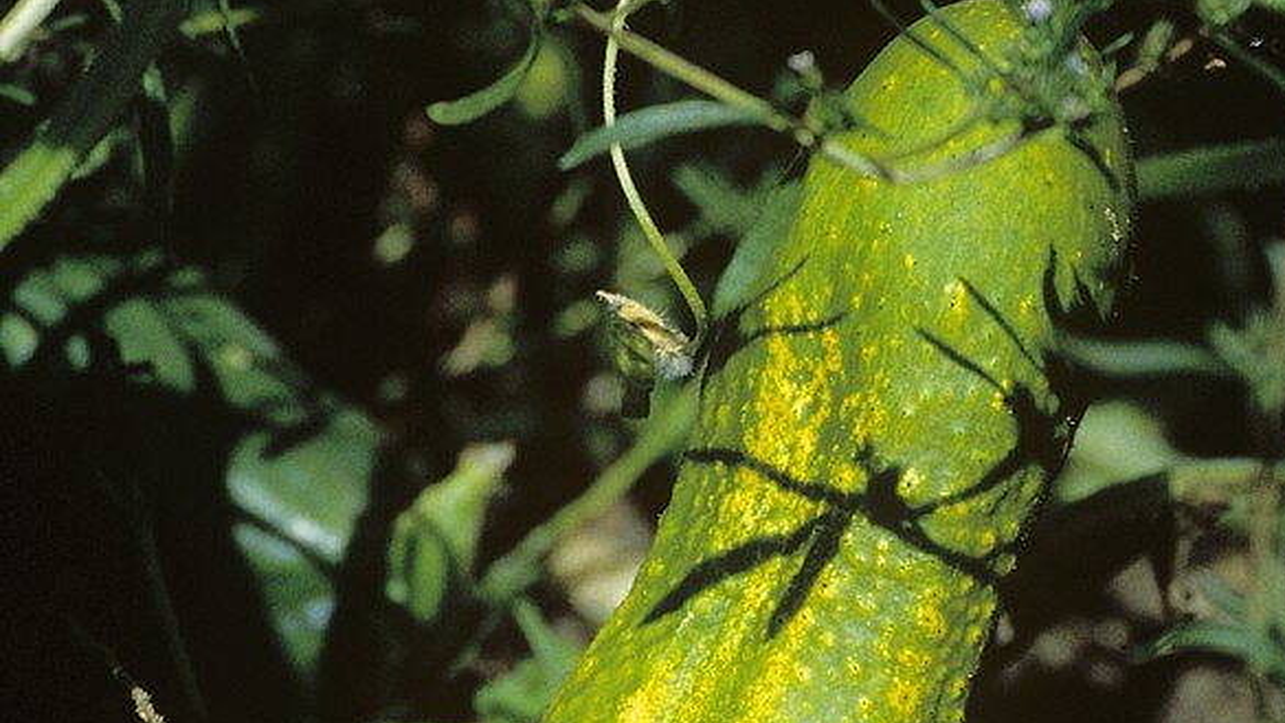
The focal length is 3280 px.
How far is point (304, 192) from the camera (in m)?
0.566
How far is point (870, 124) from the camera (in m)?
0.401
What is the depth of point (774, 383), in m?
0.417
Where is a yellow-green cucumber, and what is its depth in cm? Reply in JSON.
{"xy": [796, 616], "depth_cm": 41.4}
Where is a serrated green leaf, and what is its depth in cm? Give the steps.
Position in the image: (442, 535)
Opposite edges: (405, 612), (488, 442)
Apparent span = sqrt((488 - 405)**2 + (612 - 442)**2) = 189 px
Real span ~ 3.0 cm
Distance from the camera = focal length * real span / apparent span = 3280 * 3.0 / 189 = 52.1 cm
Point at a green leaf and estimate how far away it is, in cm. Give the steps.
Position in the image: (653, 128)
Opposite edges: (559, 157), (747, 106)
Apparent span = sqrt((747 - 559)**2 + (157 - 106)**2) = 195 px
Real span ~ 2.2 cm
Distance from the camera = focal length * real span / apparent span = 3280 * 2.2 / 195 = 37.0 cm
